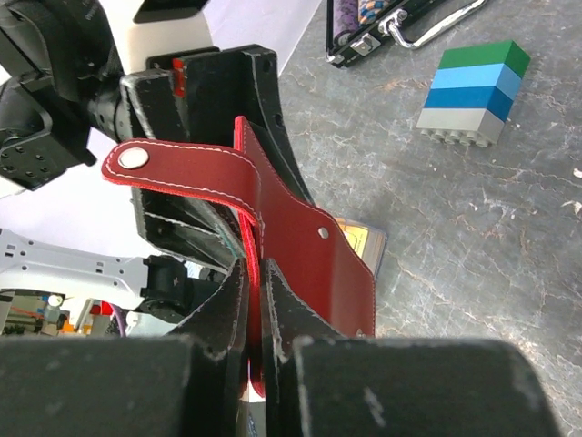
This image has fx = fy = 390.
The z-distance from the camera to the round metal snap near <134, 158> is 12.1 centimeters.
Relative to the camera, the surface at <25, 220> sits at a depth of 74.4 centimeters.
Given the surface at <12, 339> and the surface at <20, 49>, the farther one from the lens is the surface at <20, 49>.
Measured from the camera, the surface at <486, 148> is 35.6 centimeters away.
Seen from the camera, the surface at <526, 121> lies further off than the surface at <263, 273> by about 21.1 centimeters.
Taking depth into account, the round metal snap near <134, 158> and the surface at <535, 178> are 31.0 centimeters apart.
